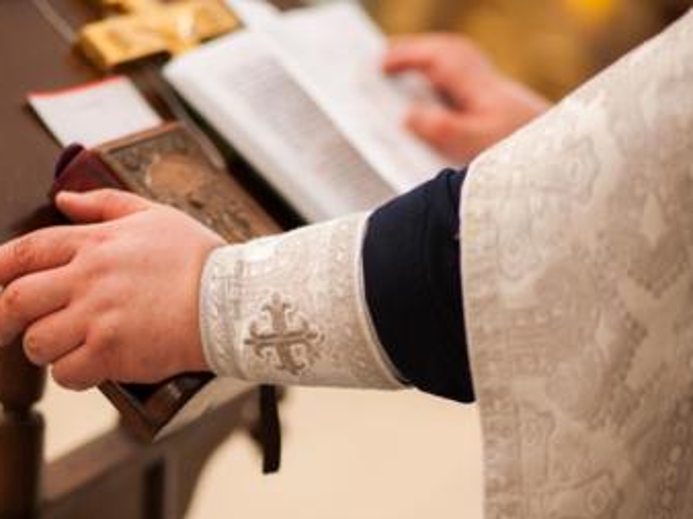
Give the depth of the book page at pixel (277, 128) relative to the camera. Report lengths in m. 1.56
Give the depth of the vestment cuff relative to the camera. Report lengths in m. 1.29
Give the depth of point (27, 142) relative to the camera. Report lengths in m. 1.43
Give the depth of point (450, 156) relative to the camera. Report lengths in m. 1.71
Give the depth of point (9, 288) relative to the camera. Report lengths in m. 1.30
Give the depth of point (316, 341) relative to the camera. Report lengths in m. 1.28
How far apart, point to point, are the book page at pixel (277, 128) and the vestment cuff at pixel (294, 310) in m? 0.30
